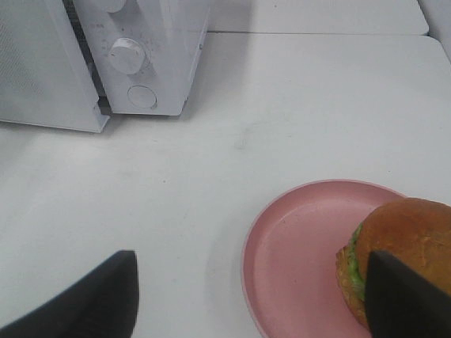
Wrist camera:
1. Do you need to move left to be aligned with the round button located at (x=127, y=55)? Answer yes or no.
yes
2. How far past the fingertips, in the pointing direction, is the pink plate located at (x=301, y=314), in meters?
0.182 m
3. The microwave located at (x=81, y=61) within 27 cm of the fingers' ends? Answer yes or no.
no
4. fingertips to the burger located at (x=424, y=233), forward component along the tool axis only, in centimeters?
14.5 cm
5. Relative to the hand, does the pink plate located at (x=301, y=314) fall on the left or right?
right
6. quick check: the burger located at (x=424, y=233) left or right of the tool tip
right
